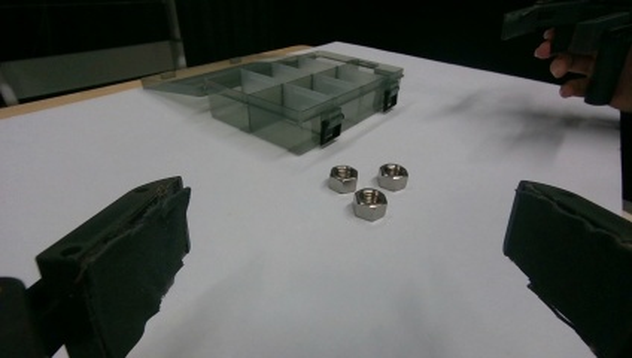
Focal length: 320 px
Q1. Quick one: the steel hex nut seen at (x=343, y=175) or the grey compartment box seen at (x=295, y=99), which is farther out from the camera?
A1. the grey compartment box

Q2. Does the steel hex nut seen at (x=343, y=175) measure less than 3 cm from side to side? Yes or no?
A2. yes

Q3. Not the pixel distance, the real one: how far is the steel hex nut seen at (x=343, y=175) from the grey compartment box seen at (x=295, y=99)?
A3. about 11.2 cm

